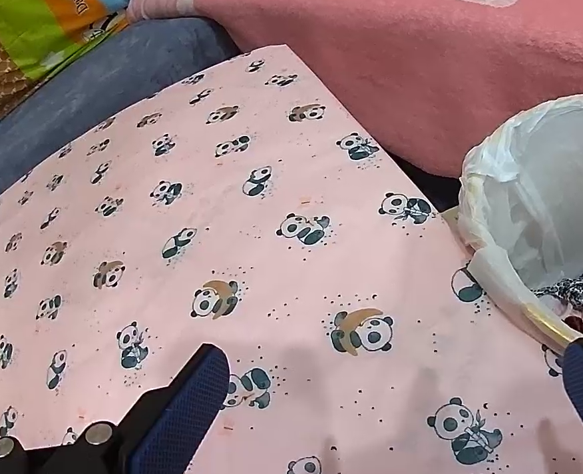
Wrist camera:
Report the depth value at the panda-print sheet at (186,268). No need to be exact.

29 cm

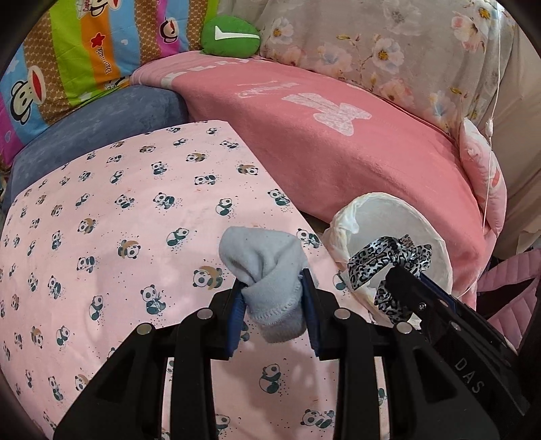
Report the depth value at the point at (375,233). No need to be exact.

42 cm

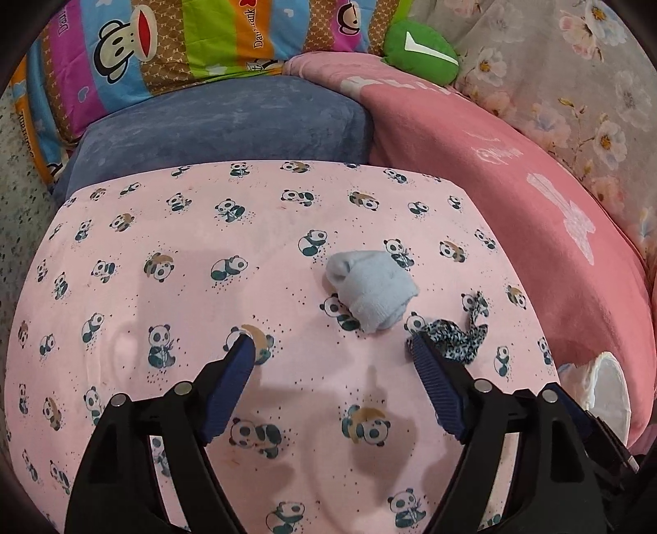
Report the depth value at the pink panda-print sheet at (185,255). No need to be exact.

20 cm

